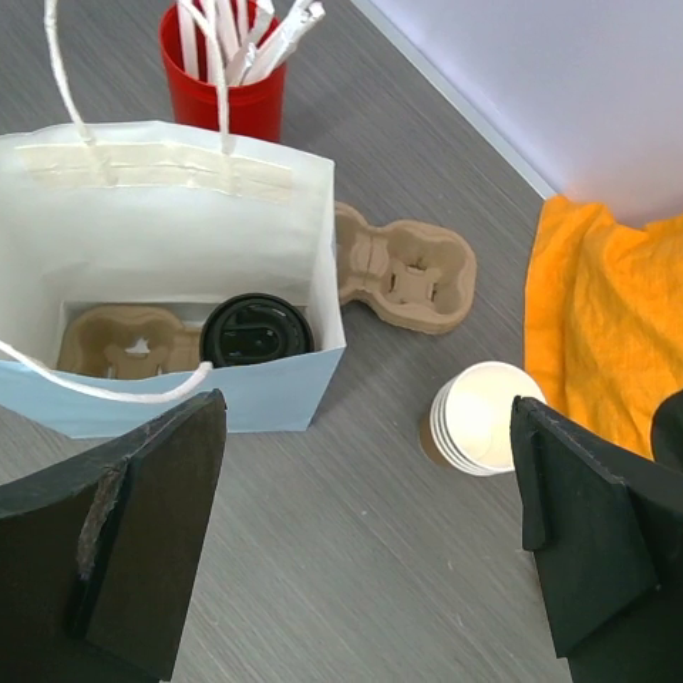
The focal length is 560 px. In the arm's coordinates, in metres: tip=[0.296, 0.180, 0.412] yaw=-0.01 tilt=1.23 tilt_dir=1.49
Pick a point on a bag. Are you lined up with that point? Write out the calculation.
Bag: pixel (47, 224)
Going straight down, the gripper lands at: (282, 503)
Error right in the picture ≈ -0.176 m
Error up in the picture ≈ 0.161 m
Picture right, in the arm's axes = (cos(yaw), sin(yaw)) = (cos(-0.01), sin(-0.01)) = (1.000, -0.010)
Picture up, in the arm's axes = (-sin(yaw), cos(yaw)) = (0.010, 1.000)
Move = error right × picture right + error up × picture up = -0.176 × (1.000, -0.010) + 0.161 × (0.010, 1.000) = (-0.174, 0.163) m
Target = tip + move = (0.296, 0.180) + (-0.174, 0.163) = (0.122, 0.343) m
Distance to move = √((-0.174)² + 0.163²) = 0.238 m
Lined up (within 0.02 m)? 0.238 ≥ 0.02, so no
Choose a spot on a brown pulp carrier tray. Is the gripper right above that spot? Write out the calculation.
Brown pulp carrier tray: pixel (410, 269)
Going straight down, the gripper lands at: (282, 503)
Error right in the picture ≈ 0.115 m
Error up in the picture ≈ 0.237 m
Picture right, in the arm's axes = (cos(yaw), sin(yaw)) = (cos(-0.01), sin(-0.01)) = (1.000, -0.010)
Picture up, in the arm's axes = (-sin(yaw), cos(yaw)) = (0.010, 1.000)
Move = error right × picture right + error up × picture up = 0.115 × (1.000, -0.010) + 0.237 × (0.010, 1.000) = (0.117, 0.236) m
Target = tip + move = (0.296, 0.180) + (0.117, 0.236) = (0.413, 0.416) m
Distance to move = √(0.117² + 0.236²) = 0.263 m
Lined up (within 0.02 m)? 0.263 ≥ 0.02, so no
